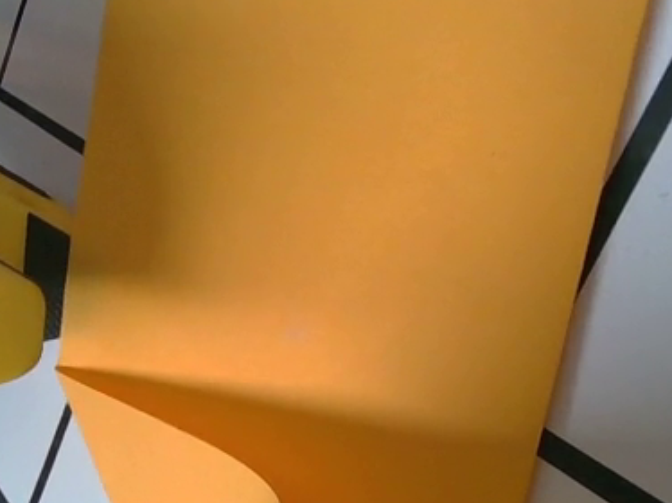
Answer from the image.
Q1. what's the real distance the surface at [629, 72] to the surface at [570, 473]
Round it.
A1. 2 inches

Q2. So how far away from us is the surface at [406, 432] in this picture? Round it.
A2. 4 inches

Q3. What's the z-distance of the surface at [570, 473] from the camera? Round it.
A3. 4 inches

Q4. Can you tell how far the surface at [207, 69] is from the camera? Round it.
A4. 5 inches

Q5. What's the camera's distance to the surface at [67, 442]? Round it.
A5. 7 inches

Q6. Depth to the surface at [665, 293], please. Round it.
A6. 4 inches

Q7. Measure how far the surface at [67, 442] and the surface at [665, 293] are from each other. Round it.
A7. 6 inches

